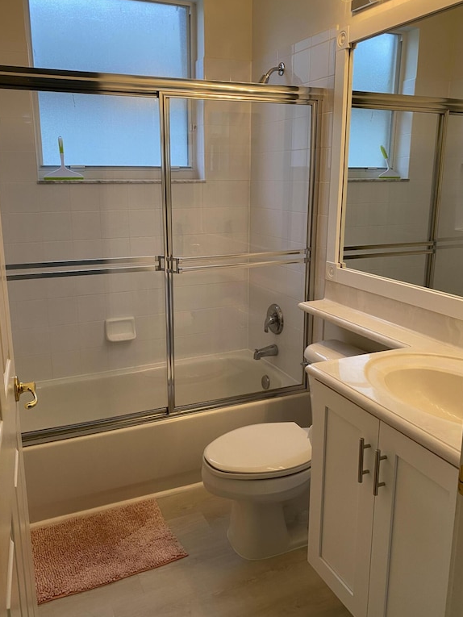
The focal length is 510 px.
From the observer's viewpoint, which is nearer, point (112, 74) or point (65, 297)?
point (112, 74)

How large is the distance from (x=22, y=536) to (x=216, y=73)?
258cm

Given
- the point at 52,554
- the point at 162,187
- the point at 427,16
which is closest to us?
the point at 427,16

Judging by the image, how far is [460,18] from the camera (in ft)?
5.26

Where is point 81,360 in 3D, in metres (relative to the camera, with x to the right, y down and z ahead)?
(-0.81, 0.28, 2.78)

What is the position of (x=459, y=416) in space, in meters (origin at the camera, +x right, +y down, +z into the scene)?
(0.65, 0.31, 1.49)

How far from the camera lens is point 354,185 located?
2.22m

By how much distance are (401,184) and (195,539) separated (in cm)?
165

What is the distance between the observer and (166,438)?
242cm

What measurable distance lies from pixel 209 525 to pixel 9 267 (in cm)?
145

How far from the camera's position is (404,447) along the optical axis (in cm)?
124

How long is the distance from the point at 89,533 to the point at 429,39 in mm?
2287

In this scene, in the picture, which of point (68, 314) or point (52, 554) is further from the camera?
point (68, 314)

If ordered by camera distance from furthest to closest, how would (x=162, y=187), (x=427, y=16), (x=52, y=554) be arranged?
(x=162, y=187) > (x=52, y=554) > (x=427, y=16)

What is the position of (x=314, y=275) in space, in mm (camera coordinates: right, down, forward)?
(417, -166, 2577)

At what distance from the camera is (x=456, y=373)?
59.2 inches

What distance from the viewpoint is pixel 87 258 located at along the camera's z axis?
259cm

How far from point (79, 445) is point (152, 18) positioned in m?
2.29

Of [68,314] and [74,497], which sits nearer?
[74,497]

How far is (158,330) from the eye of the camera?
8.73 feet

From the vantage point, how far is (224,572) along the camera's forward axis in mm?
1974

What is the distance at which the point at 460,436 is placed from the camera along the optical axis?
115 centimetres

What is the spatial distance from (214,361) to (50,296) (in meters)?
0.94
